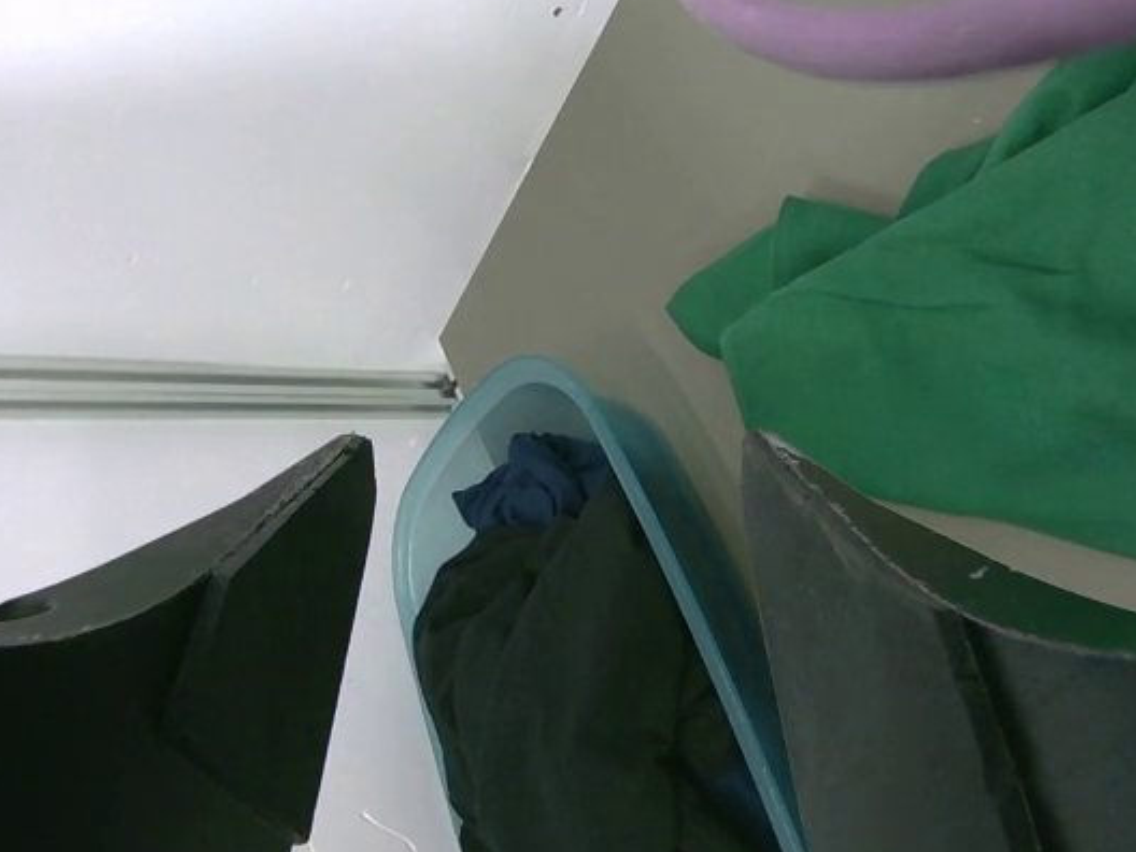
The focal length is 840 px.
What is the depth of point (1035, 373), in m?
0.28
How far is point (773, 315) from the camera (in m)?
0.36
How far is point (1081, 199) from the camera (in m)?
0.27
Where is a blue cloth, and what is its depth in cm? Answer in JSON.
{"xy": [549, 478], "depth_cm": 50.7}
